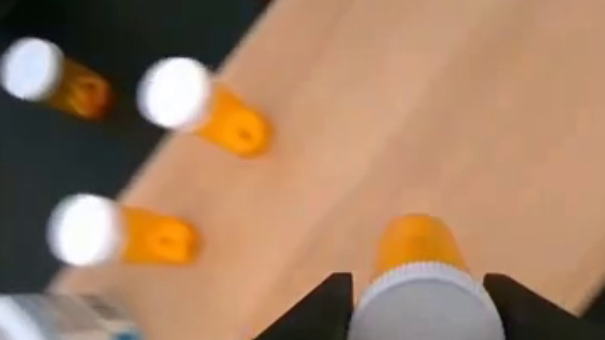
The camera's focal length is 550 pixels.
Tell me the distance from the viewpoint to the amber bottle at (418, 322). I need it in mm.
Roughly 82 mm.

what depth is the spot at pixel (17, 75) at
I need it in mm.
Depth: 439 mm.

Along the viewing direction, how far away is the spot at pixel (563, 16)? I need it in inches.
8.7 in from the camera.

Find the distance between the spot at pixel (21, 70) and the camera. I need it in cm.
Roughly 43.8 cm from the viewpoint.

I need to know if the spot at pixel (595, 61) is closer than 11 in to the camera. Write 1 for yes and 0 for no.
1

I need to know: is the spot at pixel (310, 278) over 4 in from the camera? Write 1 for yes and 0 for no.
1

